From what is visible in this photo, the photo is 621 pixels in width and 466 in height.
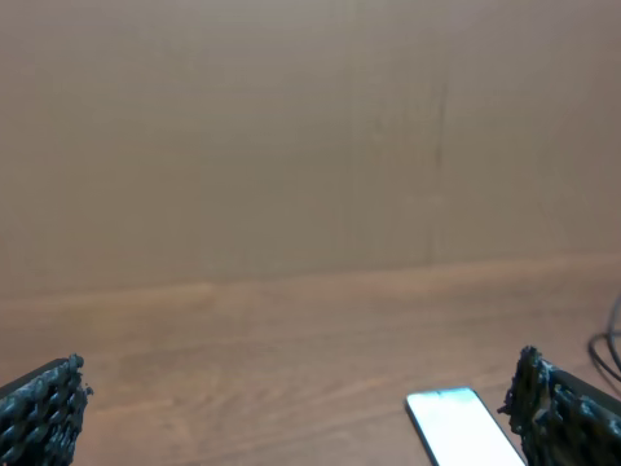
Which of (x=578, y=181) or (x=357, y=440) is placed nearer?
(x=357, y=440)

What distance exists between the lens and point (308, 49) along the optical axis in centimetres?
58.2

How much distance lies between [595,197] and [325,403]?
60.3cm

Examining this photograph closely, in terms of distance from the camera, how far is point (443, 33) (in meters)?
0.60

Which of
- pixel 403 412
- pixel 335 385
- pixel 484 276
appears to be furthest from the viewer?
pixel 484 276

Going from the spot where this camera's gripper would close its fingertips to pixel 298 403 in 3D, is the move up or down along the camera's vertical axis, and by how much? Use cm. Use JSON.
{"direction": "down", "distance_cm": 14.6}

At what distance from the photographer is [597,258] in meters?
0.74

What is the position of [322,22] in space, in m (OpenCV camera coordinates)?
(0.016, -0.286, 0.572)

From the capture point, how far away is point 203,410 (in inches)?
17.08

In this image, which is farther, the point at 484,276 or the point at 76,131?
the point at 484,276

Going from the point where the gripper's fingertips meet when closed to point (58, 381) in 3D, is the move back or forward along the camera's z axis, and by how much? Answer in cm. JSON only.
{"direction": "back", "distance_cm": 1.9}

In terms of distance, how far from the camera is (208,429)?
413 mm

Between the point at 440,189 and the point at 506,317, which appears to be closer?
the point at 506,317

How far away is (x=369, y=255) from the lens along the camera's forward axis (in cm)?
71.3

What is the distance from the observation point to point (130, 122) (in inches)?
22.78

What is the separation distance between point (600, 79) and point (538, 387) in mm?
745

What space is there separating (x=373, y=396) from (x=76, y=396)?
0.41 meters

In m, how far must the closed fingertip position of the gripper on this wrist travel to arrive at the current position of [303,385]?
0.40

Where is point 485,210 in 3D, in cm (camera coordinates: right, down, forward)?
(29.0, -3.8, 71.6)

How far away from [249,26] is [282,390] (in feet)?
1.52

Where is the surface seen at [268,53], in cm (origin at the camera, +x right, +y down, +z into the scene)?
(-5.8, -24.7, 57.6)

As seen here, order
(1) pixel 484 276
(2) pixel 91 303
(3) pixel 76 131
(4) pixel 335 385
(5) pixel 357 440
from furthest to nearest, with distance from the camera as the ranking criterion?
(1) pixel 484 276 > (2) pixel 91 303 > (3) pixel 76 131 > (4) pixel 335 385 > (5) pixel 357 440

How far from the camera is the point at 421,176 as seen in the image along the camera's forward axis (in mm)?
676

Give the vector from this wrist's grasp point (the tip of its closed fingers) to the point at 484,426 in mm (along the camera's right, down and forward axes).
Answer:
(172, 150, 313)

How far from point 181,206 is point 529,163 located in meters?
0.56

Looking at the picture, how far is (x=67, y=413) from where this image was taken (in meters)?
0.08

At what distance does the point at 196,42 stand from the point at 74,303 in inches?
16.82
